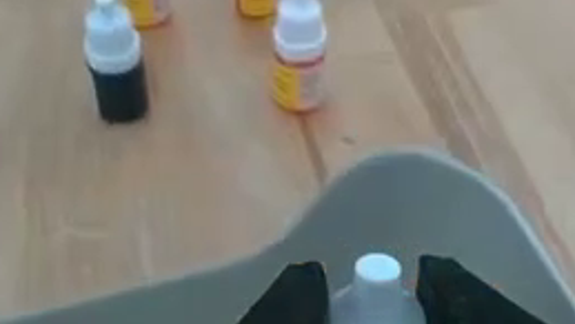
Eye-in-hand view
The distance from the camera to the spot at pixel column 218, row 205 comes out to 0.226 meters.
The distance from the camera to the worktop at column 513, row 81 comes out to 0.266 meters.
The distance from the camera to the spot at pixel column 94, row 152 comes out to 0.239 meters.
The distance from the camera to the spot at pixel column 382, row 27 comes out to 0.284 meters.
